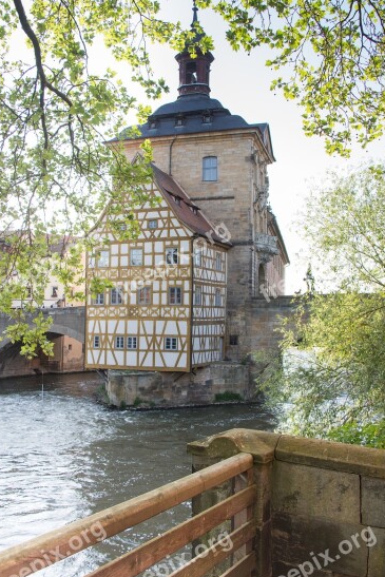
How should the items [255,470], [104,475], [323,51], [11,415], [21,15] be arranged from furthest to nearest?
[11,415]
[104,475]
[323,51]
[21,15]
[255,470]

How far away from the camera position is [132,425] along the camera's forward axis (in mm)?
18387

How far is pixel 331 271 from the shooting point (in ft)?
35.8

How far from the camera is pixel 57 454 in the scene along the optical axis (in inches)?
595

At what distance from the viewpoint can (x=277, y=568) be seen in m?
3.19

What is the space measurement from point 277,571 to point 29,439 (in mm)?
14888

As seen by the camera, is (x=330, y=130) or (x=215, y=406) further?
(x=215, y=406)

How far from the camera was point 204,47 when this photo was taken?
5.15 metres

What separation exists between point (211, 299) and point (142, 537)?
46.6 ft

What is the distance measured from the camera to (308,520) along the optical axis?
3.12m

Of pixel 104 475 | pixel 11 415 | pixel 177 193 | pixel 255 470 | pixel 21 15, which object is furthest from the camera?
pixel 177 193

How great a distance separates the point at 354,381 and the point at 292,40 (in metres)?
5.69

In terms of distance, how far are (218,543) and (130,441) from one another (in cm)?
1407

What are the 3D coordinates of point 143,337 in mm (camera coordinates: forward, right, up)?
(21531, -1832, -1834)

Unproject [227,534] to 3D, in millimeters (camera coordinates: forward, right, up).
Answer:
(3065, 189, -1332)

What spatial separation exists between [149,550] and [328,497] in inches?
51.1

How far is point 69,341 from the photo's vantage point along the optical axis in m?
37.2

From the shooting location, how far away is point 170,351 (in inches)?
836

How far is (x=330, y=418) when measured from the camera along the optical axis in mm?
9526

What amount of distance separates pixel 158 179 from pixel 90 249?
685 inches

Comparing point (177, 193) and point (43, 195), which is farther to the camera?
point (177, 193)

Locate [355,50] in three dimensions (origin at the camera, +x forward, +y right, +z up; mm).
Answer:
(4920, 1402, 2043)
